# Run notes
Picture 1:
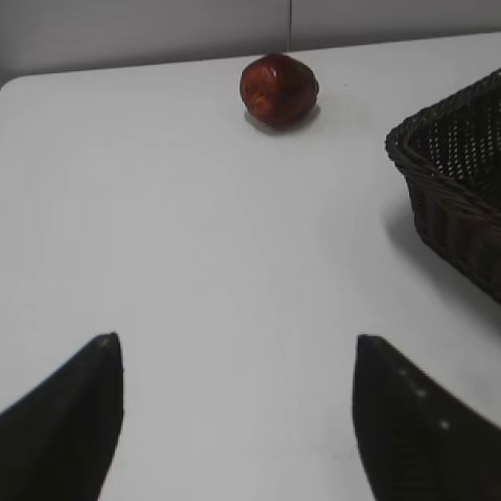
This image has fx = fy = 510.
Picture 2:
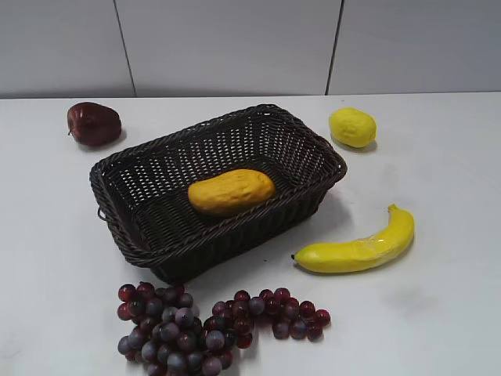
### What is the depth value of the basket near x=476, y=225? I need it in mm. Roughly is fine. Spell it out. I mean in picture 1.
three hundred thirty-eight millimetres

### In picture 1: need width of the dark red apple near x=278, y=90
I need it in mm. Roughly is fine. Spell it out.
eighty-three millimetres

